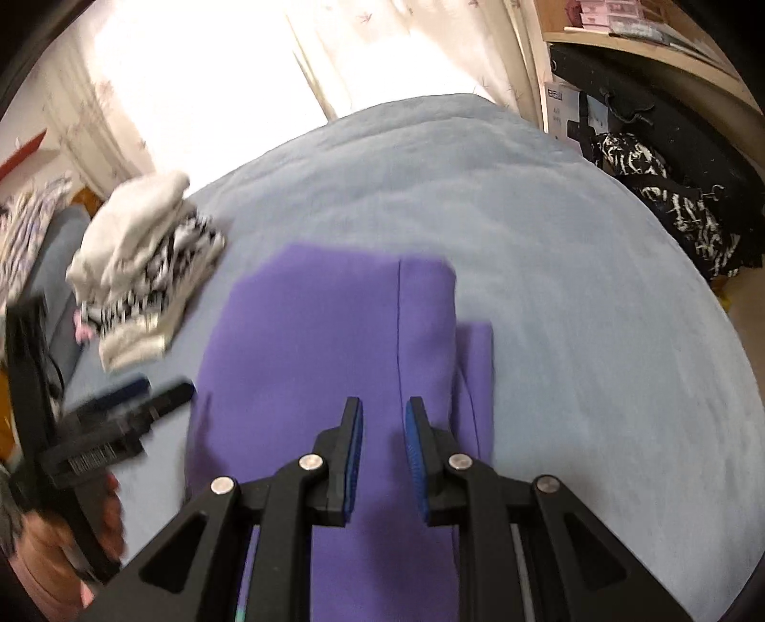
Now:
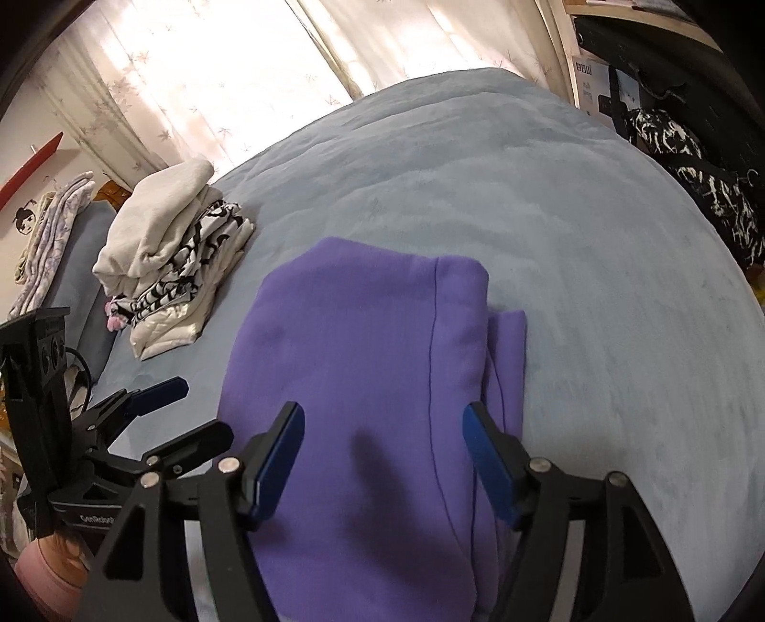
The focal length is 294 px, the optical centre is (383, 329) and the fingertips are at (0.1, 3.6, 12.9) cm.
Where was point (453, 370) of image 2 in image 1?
[422, 374]
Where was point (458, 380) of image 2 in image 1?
[428, 385]
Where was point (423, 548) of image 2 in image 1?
[406, 551]
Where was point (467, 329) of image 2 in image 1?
[434, 330]
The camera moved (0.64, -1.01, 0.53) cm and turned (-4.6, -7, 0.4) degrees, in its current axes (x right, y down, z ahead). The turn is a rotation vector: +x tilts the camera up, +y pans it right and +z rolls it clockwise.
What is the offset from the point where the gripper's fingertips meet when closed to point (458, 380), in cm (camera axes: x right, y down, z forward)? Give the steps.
Match in image 1: (428, 385)
Lens distortion: small
Without the rotation = (428, 385) rotated by (4.6, 7, -0.4) degrees = (465, 362)
Parallax in y = 362 - 380 = -18 px
Pixels from centre = 362 - 329 = 33 px
Depth = (focal length * move down - pixels from centre * move ahead) / parallax = (294 * (-1.01) - 33 * 0.53) / (-18) = (-296.94 - 17.49) / (-18) = -314.43 / (-18) = 17.5 cm
Right of the camera ≈ 4.6 cm
Down from the camera ≈ 3.1 cm
Offset = (right, down, depth) - fingertips = (4.6, 3.1, 17.5) - (0.1, 3.6, 12.9) = (4.5, -0.5, 4.6) cm
Is that point where the fingertips would close? no
